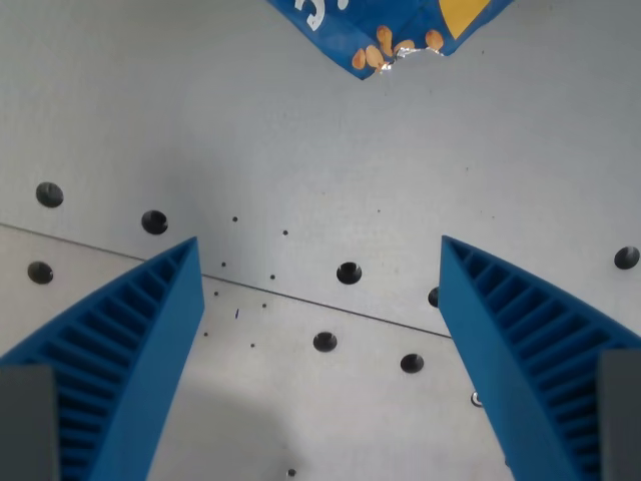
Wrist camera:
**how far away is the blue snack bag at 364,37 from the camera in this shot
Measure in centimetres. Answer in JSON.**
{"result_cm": 34}

